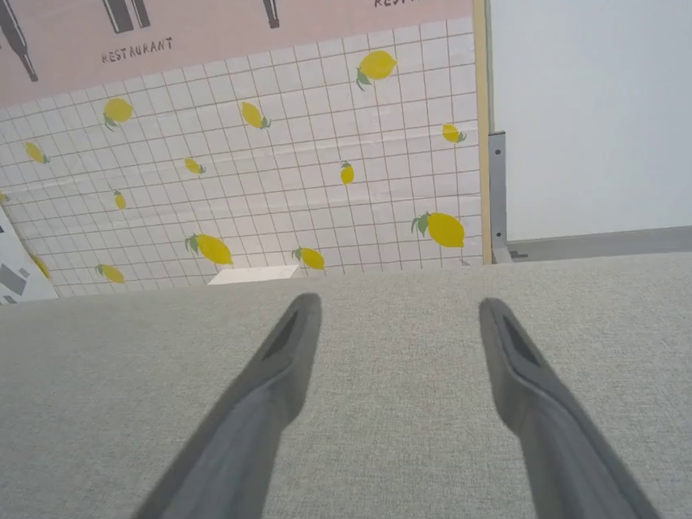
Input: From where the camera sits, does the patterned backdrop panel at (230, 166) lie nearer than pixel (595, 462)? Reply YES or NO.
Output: NO
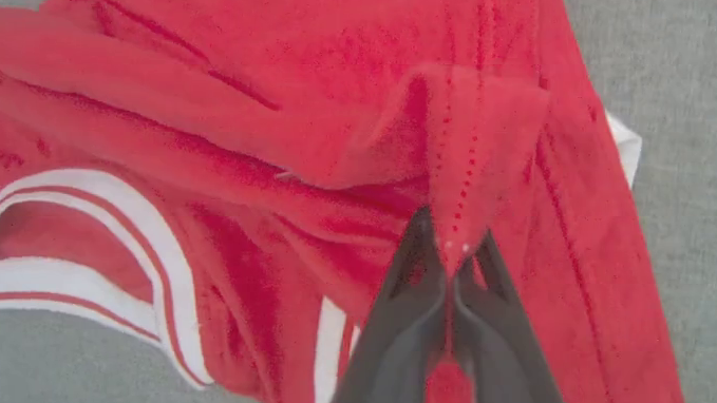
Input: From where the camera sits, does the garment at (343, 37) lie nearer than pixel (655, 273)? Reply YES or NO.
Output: NO
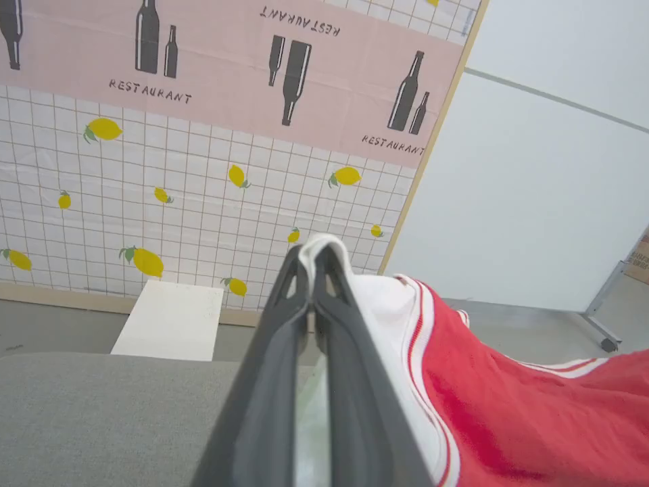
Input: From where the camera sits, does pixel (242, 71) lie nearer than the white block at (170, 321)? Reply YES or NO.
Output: YES
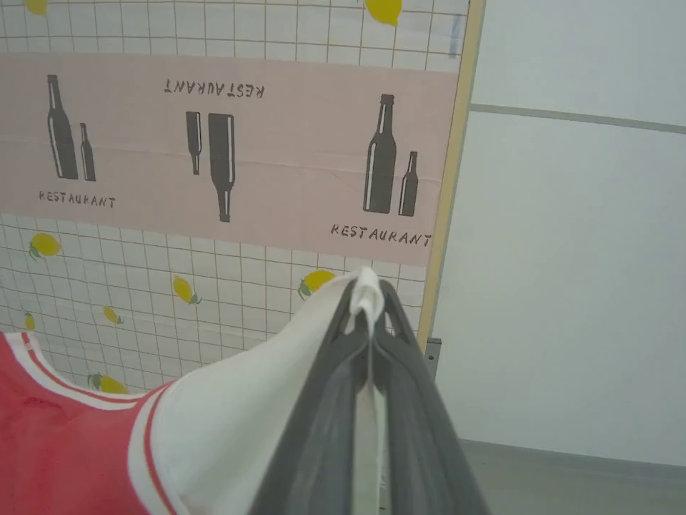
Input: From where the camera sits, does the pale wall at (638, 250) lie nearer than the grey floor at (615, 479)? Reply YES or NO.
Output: YES
